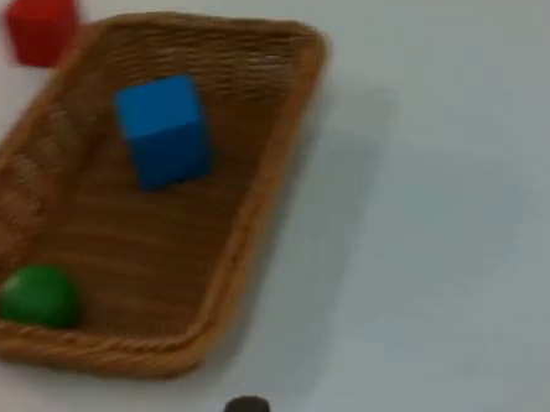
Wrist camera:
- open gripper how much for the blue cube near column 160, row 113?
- Approximately 2.0 inches.
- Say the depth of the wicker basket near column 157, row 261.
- Approximately 18.9 inches.
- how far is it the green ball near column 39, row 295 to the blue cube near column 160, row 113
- Approximately 5.8 inches.
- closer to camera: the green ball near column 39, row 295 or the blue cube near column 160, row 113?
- The green ball.
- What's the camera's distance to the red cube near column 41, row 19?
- Approximately 23.6 inches.
